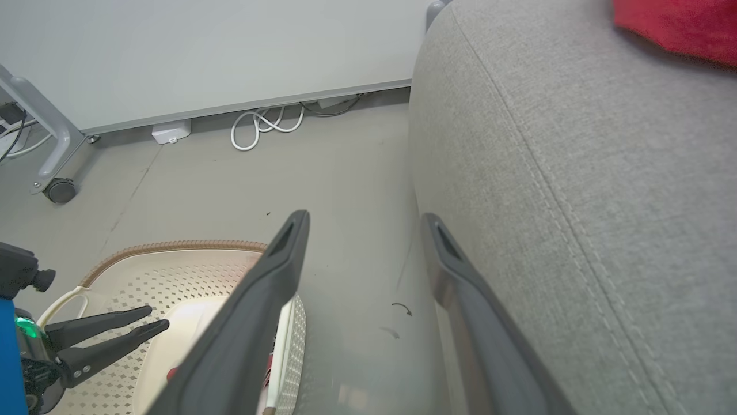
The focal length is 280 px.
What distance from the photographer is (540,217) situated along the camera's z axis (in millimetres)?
146

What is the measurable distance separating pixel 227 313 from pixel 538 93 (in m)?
0.21

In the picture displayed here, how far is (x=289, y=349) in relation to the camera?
11.43 inches

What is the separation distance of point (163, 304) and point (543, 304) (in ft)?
1.70

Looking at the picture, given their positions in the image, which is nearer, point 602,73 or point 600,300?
point 600,300

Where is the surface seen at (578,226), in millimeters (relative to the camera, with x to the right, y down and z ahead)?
(101, 10, 131)

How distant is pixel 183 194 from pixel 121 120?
29.7cm

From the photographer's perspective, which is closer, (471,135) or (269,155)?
(471,135)

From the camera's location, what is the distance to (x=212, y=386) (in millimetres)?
53

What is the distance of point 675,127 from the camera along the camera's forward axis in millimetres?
133

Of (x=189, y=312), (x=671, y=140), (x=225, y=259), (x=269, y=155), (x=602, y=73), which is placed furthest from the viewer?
(x=269, y=155)

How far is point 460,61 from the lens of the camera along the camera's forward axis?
0.827 feet

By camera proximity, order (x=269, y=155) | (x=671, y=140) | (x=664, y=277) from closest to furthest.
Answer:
(x=664, y=277)
(x=671, y=140)
(x=269, y=155)

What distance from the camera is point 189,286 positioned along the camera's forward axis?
1.411ft

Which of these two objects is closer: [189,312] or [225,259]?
[225,259]

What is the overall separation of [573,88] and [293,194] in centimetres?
52.2

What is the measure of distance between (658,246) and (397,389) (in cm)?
36.3

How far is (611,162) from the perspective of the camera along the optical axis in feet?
0.45

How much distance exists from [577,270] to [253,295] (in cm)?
13.6

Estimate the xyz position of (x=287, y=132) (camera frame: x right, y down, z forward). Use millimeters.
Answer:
(-205, -187, 733)

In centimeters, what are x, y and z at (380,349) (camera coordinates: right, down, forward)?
(2.1, 21.0, 40.8)

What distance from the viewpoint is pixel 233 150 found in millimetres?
714

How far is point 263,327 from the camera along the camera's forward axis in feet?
0.23
